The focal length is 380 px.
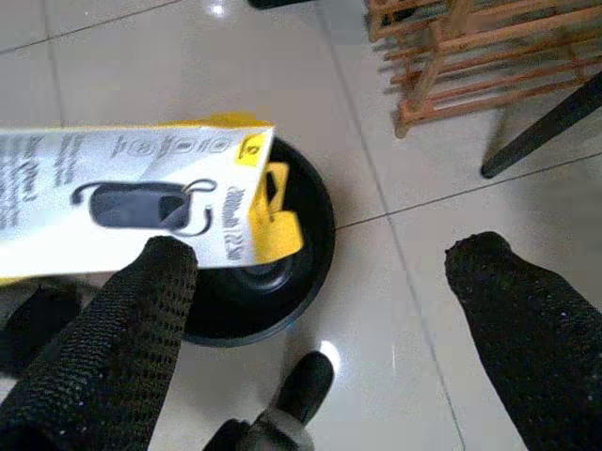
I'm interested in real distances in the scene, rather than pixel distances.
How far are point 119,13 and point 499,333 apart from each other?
866 millimetres

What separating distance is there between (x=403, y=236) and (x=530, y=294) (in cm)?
56.8

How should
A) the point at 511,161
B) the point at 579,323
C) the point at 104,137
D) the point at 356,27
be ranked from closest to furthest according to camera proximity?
1. the point at 579,323
2. the point at 104,137
3. the point at 511,161
4. the point at 356,27

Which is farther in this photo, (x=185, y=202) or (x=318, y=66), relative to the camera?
(x=318, y=66)

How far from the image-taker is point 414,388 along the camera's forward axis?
1.937ft

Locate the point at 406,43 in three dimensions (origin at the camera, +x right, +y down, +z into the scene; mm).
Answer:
(189, -318, 676)

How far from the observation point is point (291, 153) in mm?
421

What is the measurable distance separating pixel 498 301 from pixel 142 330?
71 mm

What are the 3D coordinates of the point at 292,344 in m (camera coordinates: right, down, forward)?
(-0.014, 0.199, 0.614)

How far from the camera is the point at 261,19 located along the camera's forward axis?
703 mm

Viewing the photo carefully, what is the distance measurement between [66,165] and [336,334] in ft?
1.654

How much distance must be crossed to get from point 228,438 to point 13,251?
0.689 feet

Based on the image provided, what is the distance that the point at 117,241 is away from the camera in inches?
8.21

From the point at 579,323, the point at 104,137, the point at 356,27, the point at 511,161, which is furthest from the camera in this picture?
the point at 356,27

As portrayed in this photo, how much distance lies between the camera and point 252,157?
221 mm

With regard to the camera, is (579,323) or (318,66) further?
(318,66)

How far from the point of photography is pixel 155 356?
0.074 meters

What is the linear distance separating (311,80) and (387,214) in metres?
0.275

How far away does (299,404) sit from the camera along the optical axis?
0.584 m

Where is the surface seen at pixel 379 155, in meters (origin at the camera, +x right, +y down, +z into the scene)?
(0.134, -0.113, 0.649)

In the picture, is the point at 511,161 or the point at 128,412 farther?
the point at 511,161

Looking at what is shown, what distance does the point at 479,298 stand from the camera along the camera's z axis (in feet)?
0.286

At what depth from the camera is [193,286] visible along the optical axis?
3.89 inches
